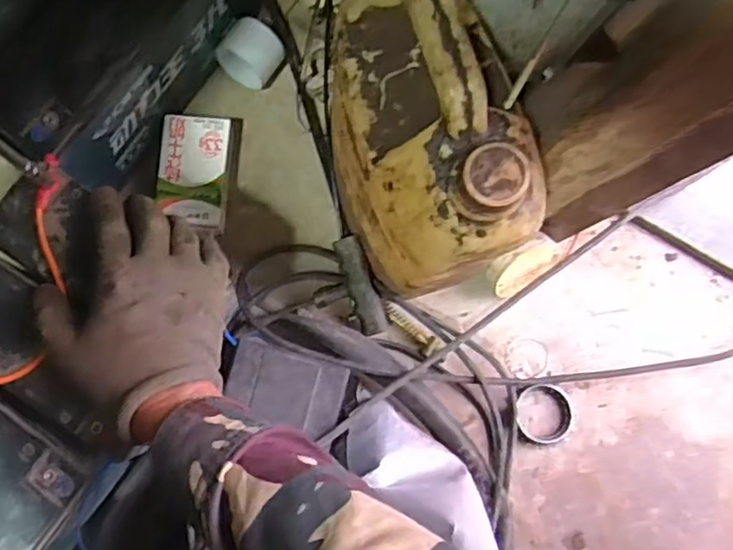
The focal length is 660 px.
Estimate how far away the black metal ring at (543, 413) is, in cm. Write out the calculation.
Edges: (544, 384), (544, 445)
Real span ≈ 5.8 cm
Span in pixels = 445 - 384 = 61 px
Depth = focal length * real span / span in pixels = 660 * 5.8 / 61 = 62.8 cm
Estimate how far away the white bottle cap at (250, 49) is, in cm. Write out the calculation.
Edges: (224, 35), (277, 71)
Real span ≈ 6.3 cm
Span in pixels = sqrt((277 - 224)^2 + (71 - 35)^2) = 64 px
Depth = focal length * real span / span in pixels = 660 * 6.3 / 64 = 65.0 cm
